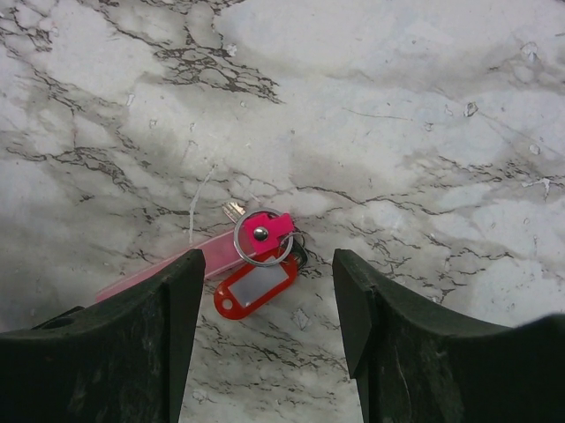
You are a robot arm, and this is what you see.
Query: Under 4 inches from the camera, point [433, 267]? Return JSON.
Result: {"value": false}
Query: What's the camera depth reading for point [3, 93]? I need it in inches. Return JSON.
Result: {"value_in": 7.1}
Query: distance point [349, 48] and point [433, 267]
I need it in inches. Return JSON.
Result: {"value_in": 5.0}
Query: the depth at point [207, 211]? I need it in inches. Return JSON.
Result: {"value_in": 7.2}
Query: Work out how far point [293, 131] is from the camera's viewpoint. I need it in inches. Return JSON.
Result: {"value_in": 7.2}
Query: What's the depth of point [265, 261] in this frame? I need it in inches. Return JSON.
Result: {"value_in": 7.1}
